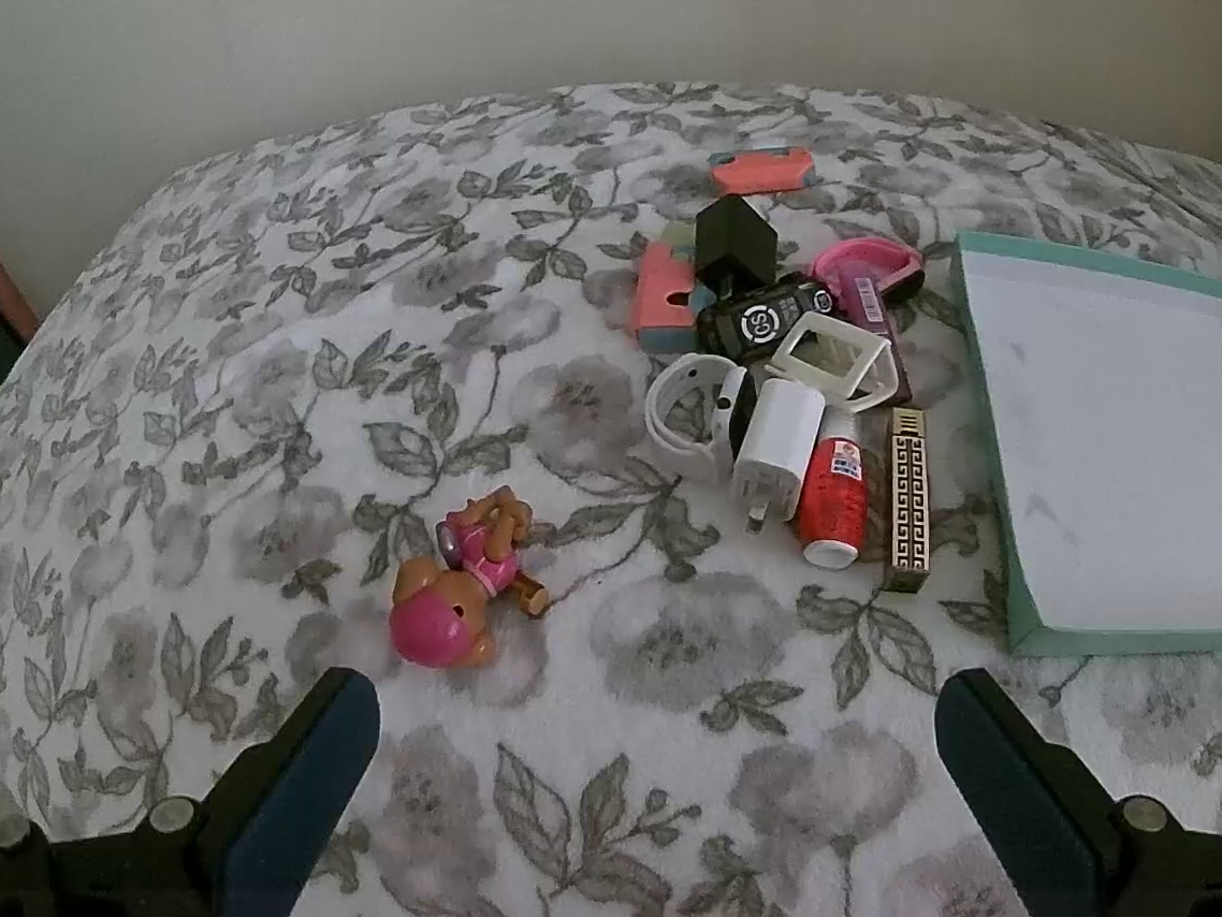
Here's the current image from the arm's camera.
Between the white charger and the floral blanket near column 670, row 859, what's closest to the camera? The floral blanket is nearer.
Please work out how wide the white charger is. It's about 2.6cm across.
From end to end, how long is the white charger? I'd say 6.3cm.
